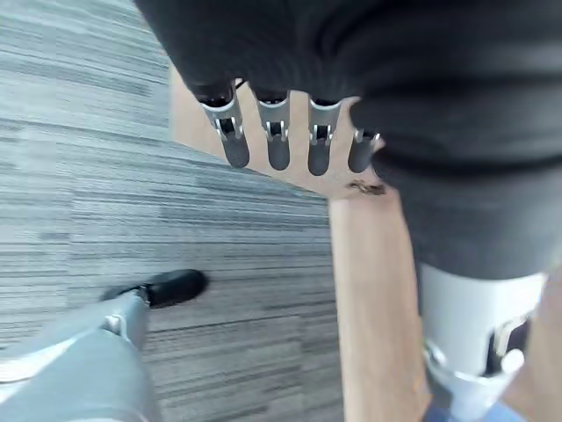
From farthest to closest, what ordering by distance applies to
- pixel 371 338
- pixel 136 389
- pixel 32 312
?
pixel 371 338 > pixel 32 312 > pixel 136 389

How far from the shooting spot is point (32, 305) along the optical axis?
485 mm

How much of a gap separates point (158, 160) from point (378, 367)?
0.646 m

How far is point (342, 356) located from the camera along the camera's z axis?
757 millimetres

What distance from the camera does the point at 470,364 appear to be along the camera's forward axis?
76 millimetres

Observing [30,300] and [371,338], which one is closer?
[30,300]

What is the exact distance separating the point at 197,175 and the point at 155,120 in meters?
0.134

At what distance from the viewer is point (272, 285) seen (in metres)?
0.666

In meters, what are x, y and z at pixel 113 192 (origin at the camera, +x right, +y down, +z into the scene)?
(-0.344, -0.071, 0.548)

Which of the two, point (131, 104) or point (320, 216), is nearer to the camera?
point (131, 104)

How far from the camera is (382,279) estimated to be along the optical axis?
0.605 meters

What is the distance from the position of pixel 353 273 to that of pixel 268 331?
0.254m

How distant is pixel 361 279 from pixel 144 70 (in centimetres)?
65.8

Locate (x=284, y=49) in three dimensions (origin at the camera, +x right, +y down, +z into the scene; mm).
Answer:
(-1, -43, 67)

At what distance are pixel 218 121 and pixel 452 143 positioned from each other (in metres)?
0.109

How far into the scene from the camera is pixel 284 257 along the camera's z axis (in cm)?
67.6

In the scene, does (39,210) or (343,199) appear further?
(343,199)

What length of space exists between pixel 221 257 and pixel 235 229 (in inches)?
2.70

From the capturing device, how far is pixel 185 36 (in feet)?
0.215

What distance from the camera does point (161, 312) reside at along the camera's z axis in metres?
0.575

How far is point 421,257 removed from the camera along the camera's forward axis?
0.233ft

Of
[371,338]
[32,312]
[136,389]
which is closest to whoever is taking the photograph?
[136,389]

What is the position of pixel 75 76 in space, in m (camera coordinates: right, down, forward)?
(-0.403, -0.289, 0.524)
